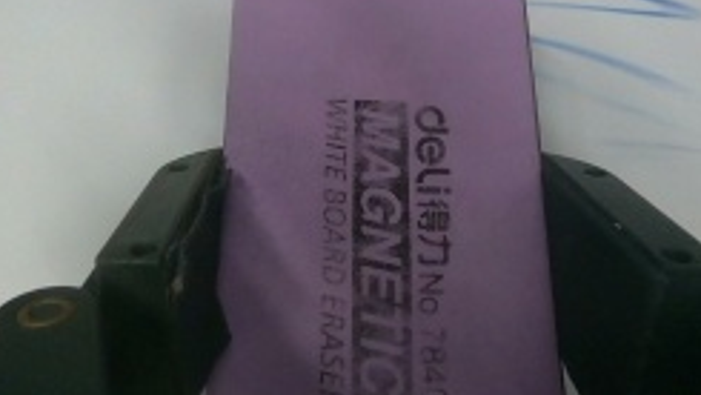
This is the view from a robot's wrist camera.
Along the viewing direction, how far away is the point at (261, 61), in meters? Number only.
0.091
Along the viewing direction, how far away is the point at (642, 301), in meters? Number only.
0.070
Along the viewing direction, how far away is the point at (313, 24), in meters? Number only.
0.092
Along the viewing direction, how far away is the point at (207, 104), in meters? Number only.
0.130
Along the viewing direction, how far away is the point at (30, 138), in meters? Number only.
0.127
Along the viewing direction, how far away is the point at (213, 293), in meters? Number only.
0.082
